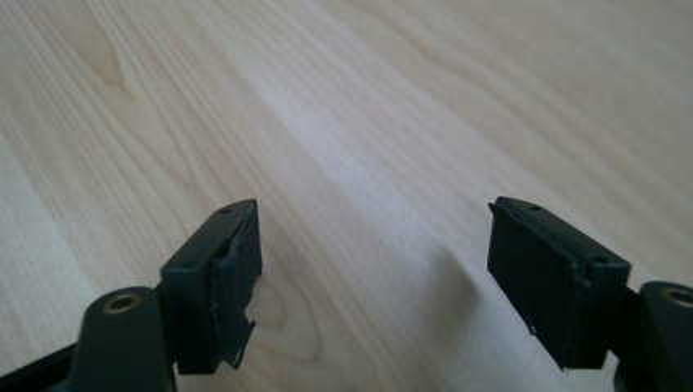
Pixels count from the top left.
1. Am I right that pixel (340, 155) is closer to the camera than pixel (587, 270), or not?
No.
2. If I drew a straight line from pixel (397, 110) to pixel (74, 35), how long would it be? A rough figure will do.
About 13 cm.
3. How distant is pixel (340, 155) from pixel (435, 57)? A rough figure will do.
About 7 cm.
